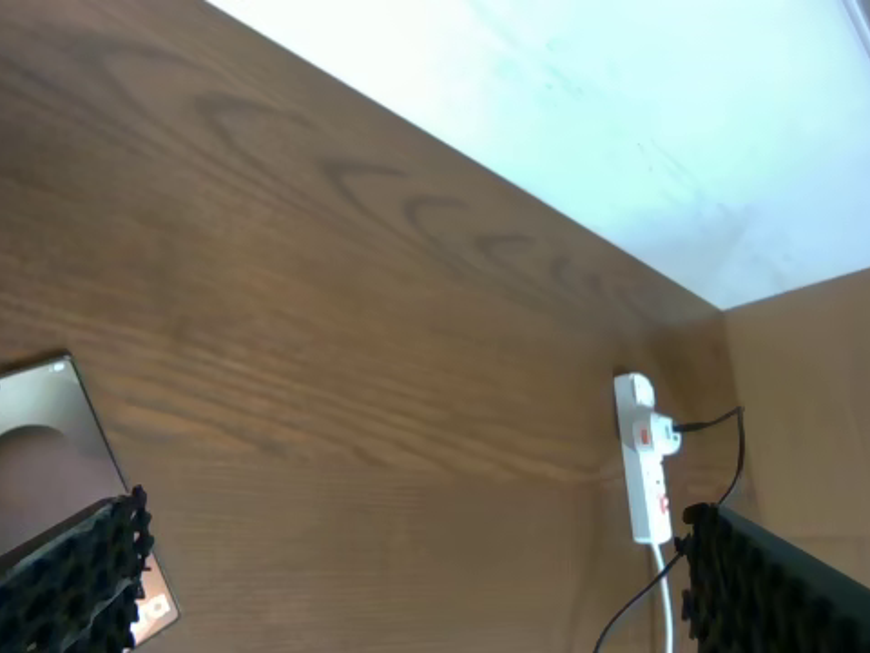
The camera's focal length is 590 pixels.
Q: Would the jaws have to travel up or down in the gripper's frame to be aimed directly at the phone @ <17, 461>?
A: down
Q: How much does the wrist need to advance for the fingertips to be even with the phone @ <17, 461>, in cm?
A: around 16.8 centimetres
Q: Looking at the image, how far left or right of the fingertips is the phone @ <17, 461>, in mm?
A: left by 213 millimetres
